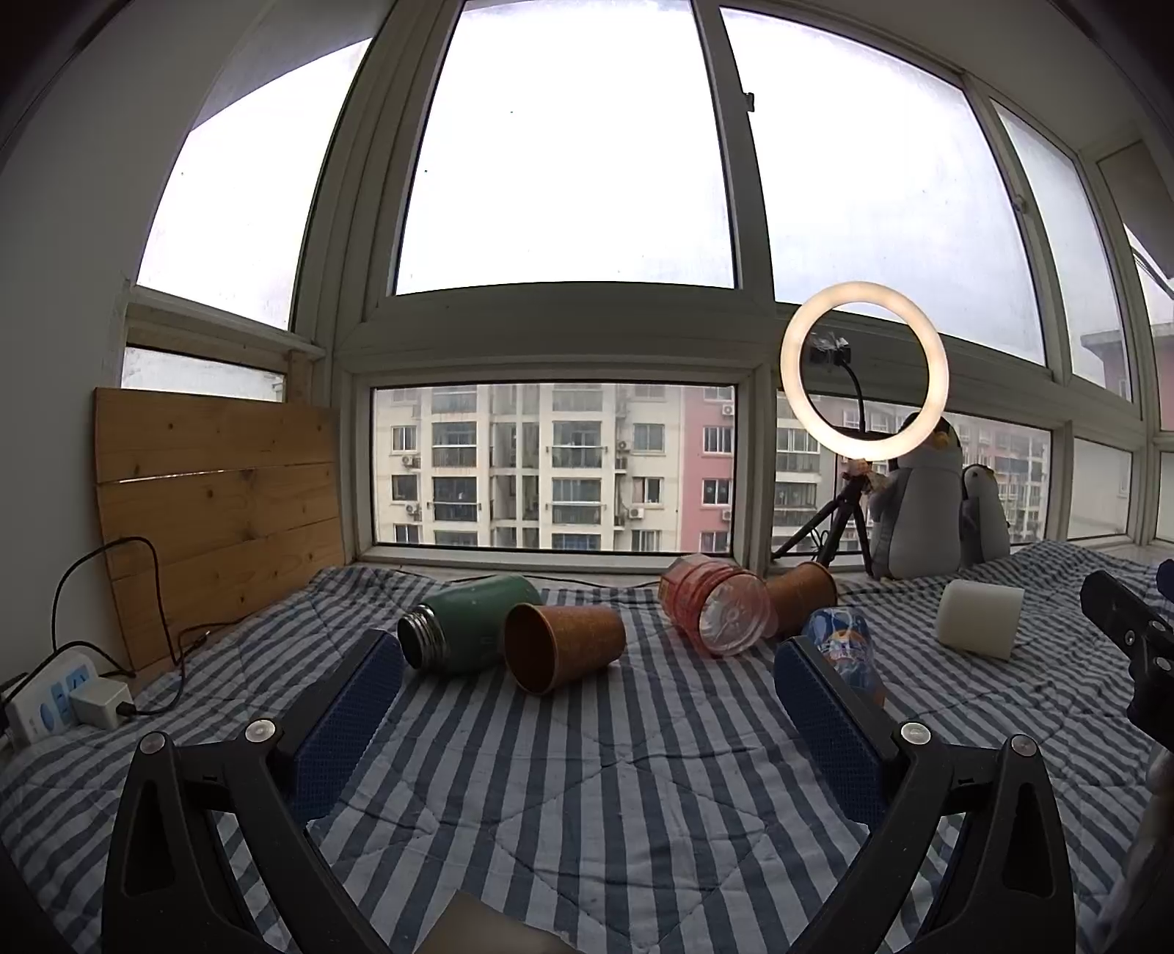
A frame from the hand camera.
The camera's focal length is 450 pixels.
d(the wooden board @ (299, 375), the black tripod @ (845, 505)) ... 87 centimetres.
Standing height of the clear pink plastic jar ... 8 centimetres.
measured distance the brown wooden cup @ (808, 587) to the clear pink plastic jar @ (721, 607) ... 12 centimetres.
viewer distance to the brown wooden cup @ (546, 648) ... 37 centimetres.
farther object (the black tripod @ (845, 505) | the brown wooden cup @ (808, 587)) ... The black tripod.
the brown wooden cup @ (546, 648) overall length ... 10 centimetres.
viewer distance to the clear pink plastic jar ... 39 centimetres.
